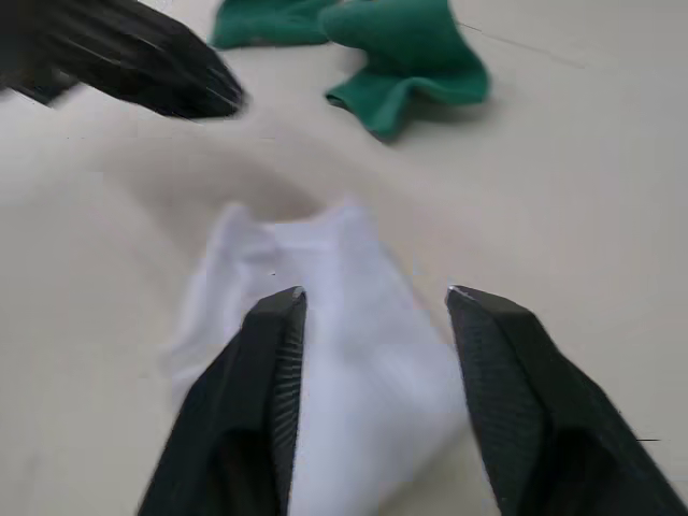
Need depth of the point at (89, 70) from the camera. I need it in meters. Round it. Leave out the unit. 0.13
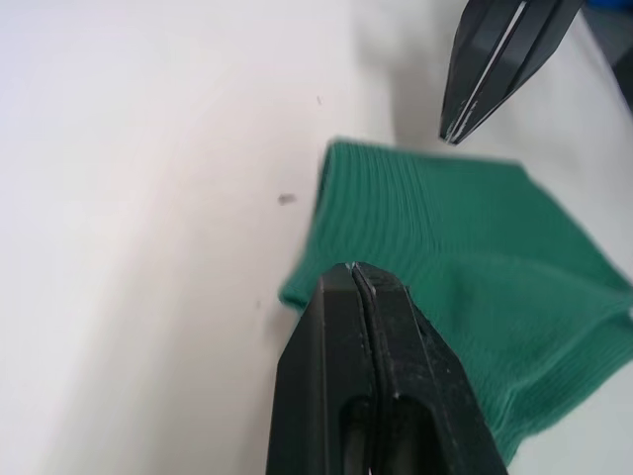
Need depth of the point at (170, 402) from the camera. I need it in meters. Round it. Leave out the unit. 0.13
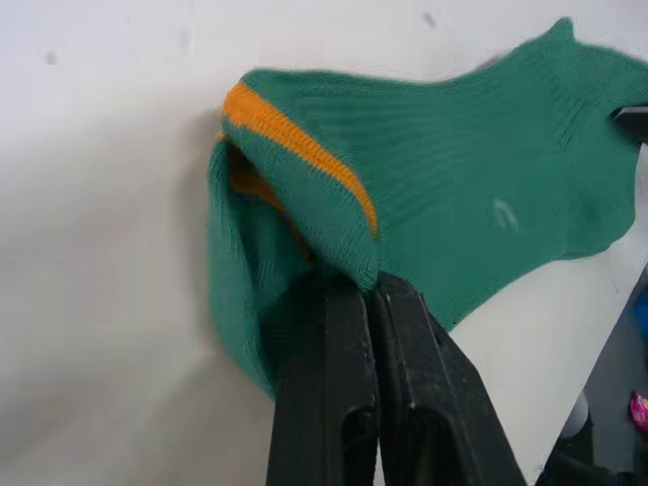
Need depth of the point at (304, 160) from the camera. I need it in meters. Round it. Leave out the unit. 0.09
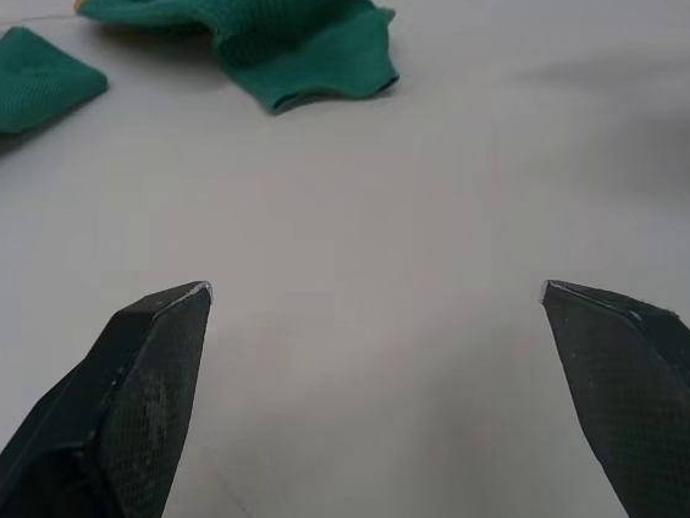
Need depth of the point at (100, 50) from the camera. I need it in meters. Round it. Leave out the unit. 0.26
